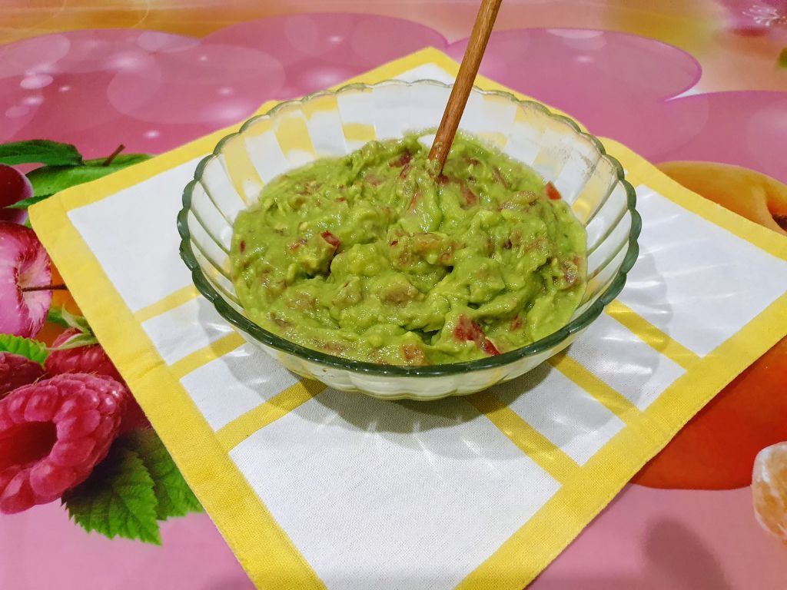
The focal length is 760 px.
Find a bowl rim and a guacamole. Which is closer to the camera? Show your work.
Bowl rim: at (403, 369), depth ≈ 28.6 cm
Guacamole: at (409, 254), depth ≈ 34.0 cm
Comparison: 28.6 < 34.0
Closer to the camera: bowl rim
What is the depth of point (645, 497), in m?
0.316
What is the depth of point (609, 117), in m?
0.502
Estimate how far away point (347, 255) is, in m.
0.339
